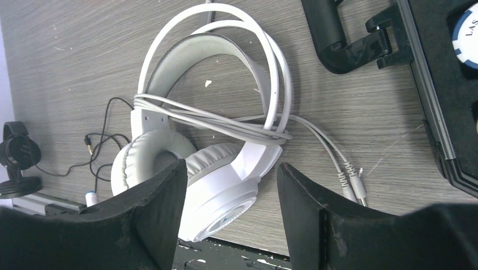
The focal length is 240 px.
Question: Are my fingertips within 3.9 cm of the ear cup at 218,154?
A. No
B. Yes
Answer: A

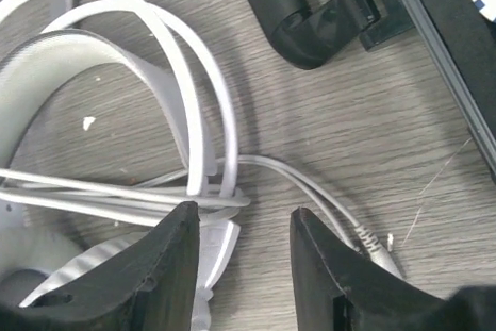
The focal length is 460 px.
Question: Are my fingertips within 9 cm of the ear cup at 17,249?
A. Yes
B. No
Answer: B

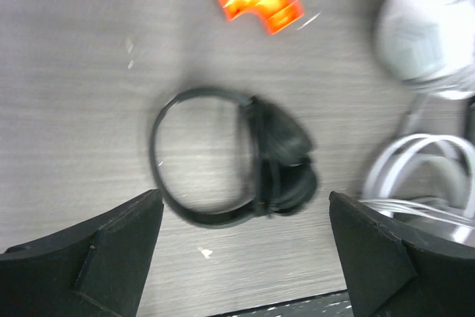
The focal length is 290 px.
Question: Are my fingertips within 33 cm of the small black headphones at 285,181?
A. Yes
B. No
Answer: A

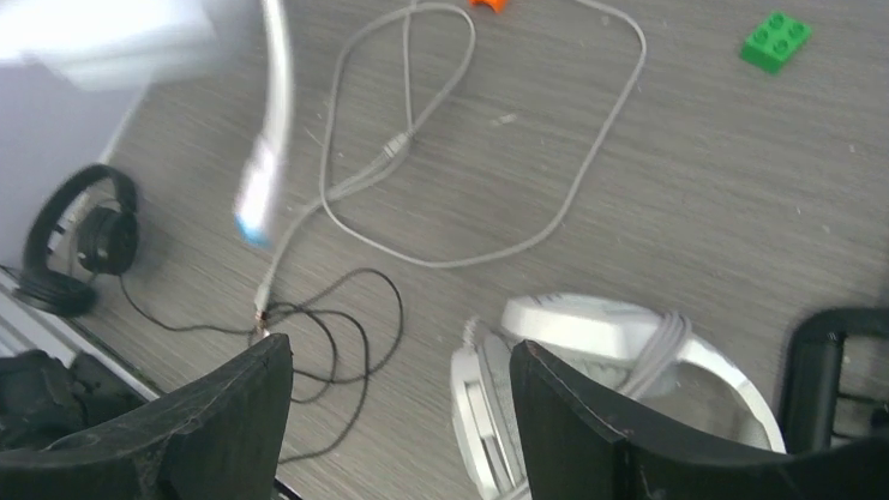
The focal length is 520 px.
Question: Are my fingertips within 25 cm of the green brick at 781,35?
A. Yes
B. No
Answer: B

